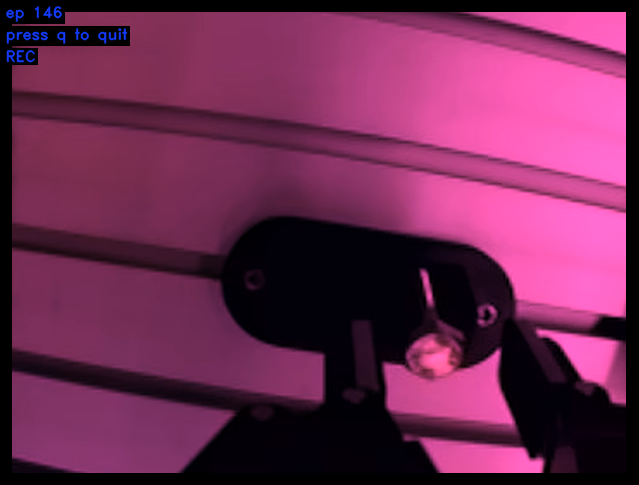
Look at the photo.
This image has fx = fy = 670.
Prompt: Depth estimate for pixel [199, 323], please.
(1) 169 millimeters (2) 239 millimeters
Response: 2

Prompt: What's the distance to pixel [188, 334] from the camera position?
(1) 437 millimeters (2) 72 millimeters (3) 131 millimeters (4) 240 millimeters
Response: 4

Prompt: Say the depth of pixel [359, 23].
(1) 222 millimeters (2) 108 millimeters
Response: 1

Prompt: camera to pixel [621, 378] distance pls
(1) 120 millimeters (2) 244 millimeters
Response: 2

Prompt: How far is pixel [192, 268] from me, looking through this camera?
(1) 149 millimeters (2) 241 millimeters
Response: 2

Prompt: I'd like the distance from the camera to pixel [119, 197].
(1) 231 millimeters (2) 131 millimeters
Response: 1

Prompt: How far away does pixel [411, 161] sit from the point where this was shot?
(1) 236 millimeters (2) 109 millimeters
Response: 1

